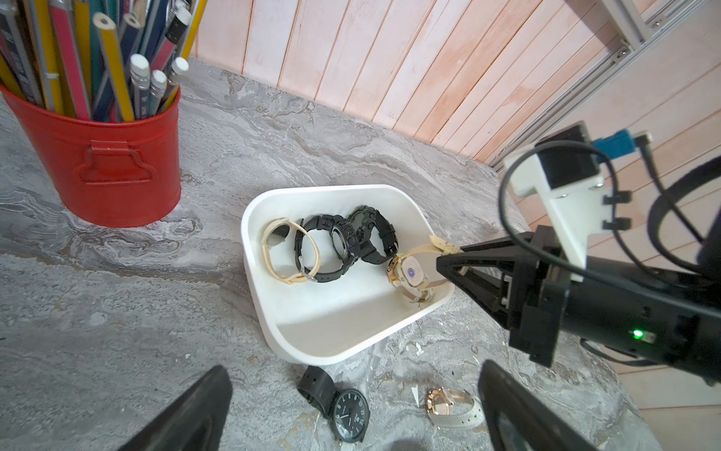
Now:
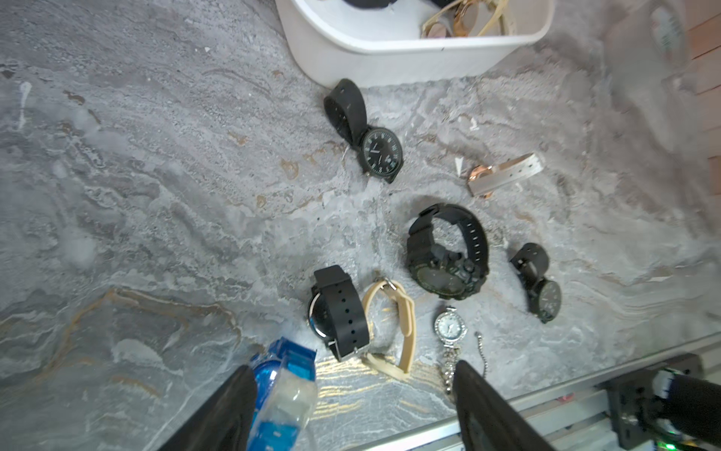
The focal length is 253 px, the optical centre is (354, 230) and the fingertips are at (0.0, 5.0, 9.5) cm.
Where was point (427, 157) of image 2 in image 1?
[389, 397]
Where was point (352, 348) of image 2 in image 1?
out of view
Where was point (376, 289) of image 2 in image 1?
out of view
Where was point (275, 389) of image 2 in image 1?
out of view
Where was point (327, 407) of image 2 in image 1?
out of view
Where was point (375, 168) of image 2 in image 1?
[347, 434]
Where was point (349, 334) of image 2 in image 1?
out of view
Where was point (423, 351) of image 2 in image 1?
out of view
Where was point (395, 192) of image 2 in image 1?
[368, 448]
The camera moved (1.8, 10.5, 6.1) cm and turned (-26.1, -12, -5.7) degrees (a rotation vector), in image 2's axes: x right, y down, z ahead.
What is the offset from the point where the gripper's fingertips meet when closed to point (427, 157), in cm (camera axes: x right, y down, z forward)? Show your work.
In image 1: (389, 397)
Lens distortion: small, but non-square pixels can throw off triangulation
Depth ≈ 24.4 cm
Right of the camera ≈ 7.1 cm
Down from the camera ≈ -6.6 cm
From the fingertips = (right, down, depth) − fingertips = (7.1, -6.6, 24.4) − (0.0, 5.0, 9.5) = (7.1, -11.6, 14.9) cm
Between the fingers? no
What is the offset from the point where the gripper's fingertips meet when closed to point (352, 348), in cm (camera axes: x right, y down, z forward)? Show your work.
In image 1: out of view, so can't triangulate
Depth ≈ 15.5 cm
Right of the camera ≈ -0.1 cm
Down from the camera ≈ 6.7 cm
From the fingertips = (right, down, depth) − fingertips = (-0.1, 6.7, 15.5) − (0.0, 5.0, 9.5) = (-0.1, 1.7, 6.0) cm
Between the fingers? no
